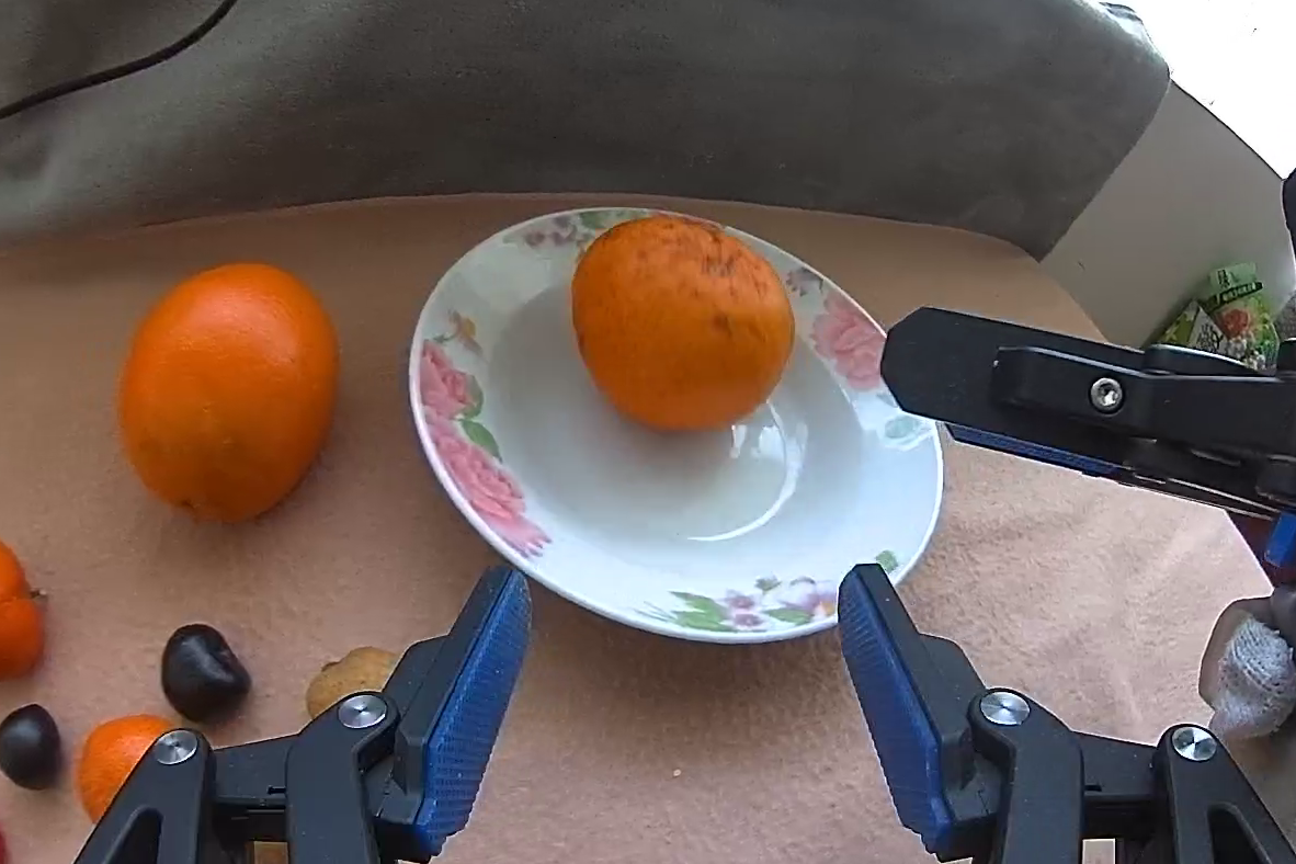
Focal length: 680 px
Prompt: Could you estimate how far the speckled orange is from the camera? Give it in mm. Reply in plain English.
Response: The speckled orange has a depth from the camera of 200 millimeters.

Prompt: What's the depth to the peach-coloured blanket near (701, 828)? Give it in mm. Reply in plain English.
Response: The peach-coloured blanket appears at a camera distance of 149 millimeters.

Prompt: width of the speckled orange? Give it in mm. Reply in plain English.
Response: The breadth of the speckled orange is about 74 millimeters.

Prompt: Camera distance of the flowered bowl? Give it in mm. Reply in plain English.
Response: The flowered bowl has a depth from the camera of 160 millimeters.

